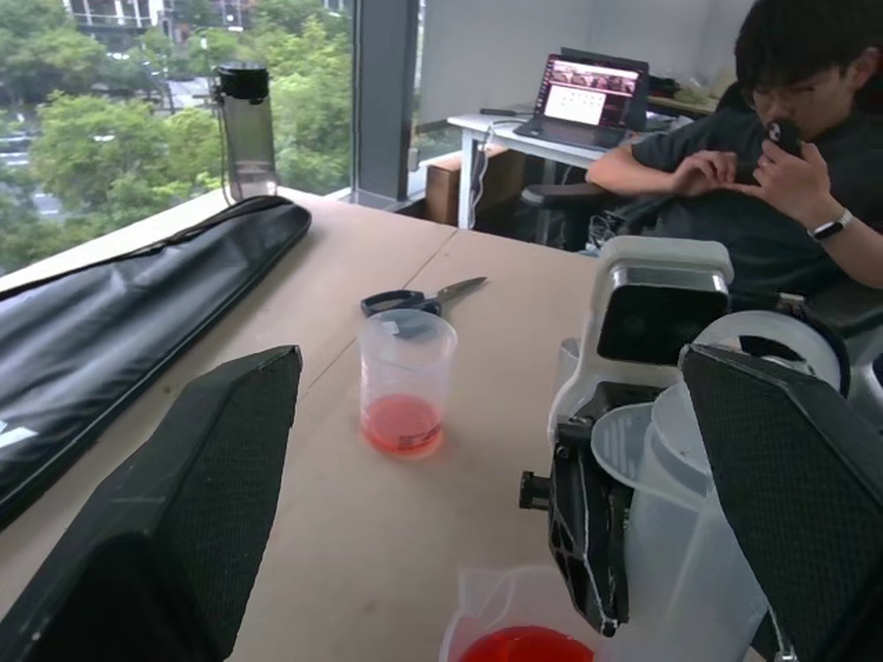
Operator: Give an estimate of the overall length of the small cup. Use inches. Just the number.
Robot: 4.3
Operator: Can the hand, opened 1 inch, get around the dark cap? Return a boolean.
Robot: false
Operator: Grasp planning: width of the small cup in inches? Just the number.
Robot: 2.5
